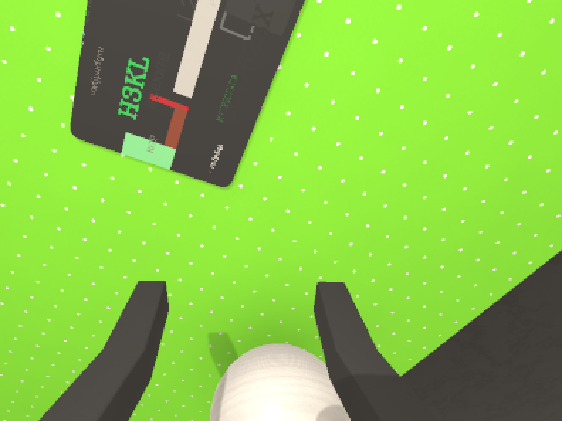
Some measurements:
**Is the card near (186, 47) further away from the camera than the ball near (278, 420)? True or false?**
False.

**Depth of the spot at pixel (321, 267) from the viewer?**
14.5 cm.

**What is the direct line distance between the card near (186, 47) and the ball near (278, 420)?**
12.3 cm.

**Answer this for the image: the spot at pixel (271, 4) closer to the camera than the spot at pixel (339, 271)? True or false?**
True.

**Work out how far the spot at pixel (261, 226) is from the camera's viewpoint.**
13.2 cm.

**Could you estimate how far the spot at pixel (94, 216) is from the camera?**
12.3 cm.

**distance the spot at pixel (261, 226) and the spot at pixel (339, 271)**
3.9 cm.

